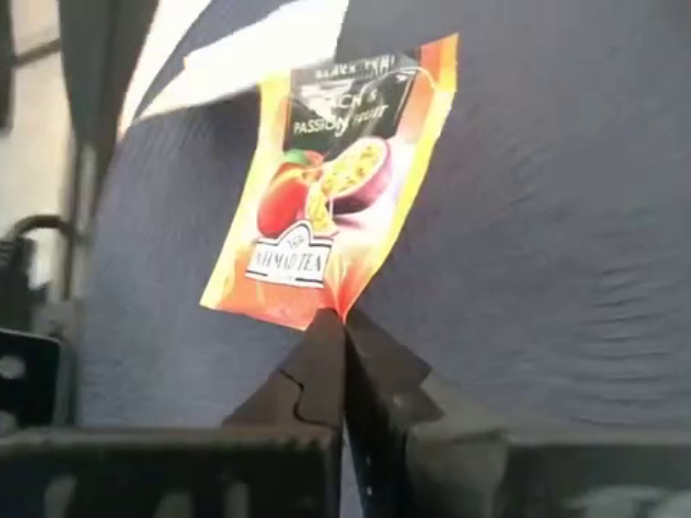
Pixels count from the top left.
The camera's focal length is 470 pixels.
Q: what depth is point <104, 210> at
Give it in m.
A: 0.200 m.
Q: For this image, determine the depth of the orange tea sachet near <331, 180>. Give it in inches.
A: 4.9 in.
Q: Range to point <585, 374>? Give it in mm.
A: 134 mm.
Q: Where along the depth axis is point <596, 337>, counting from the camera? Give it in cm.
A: 13.6 cm.
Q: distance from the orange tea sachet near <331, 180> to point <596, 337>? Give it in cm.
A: 8.6 cm.
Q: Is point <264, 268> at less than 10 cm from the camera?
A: No.
